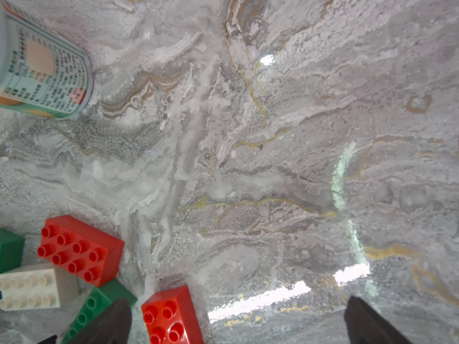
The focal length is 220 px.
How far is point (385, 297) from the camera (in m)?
0.15
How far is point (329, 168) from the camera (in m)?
0.15
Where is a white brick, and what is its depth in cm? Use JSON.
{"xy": [38, 286], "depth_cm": 19.1}
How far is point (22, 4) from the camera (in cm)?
20.5
